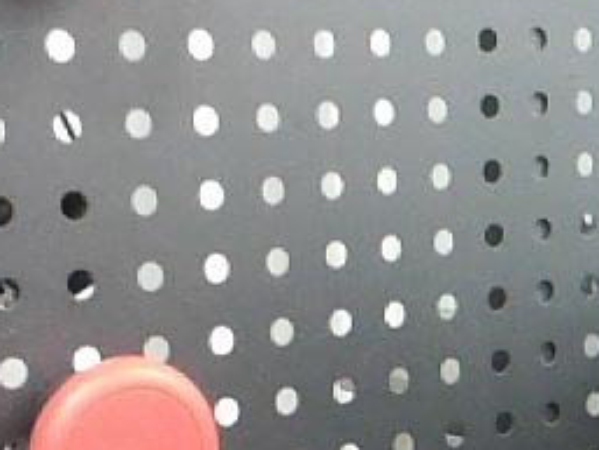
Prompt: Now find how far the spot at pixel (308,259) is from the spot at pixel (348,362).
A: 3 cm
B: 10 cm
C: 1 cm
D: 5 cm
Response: A

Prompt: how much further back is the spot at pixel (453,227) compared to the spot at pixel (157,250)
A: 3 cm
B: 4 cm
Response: B

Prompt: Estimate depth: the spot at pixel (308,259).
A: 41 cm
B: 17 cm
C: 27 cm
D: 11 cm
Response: C

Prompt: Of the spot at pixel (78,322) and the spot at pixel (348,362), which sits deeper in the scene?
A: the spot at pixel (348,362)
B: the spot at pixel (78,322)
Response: A

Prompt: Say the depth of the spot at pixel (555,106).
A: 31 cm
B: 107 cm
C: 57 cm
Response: A

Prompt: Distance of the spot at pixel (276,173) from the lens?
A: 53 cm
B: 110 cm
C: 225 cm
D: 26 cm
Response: D

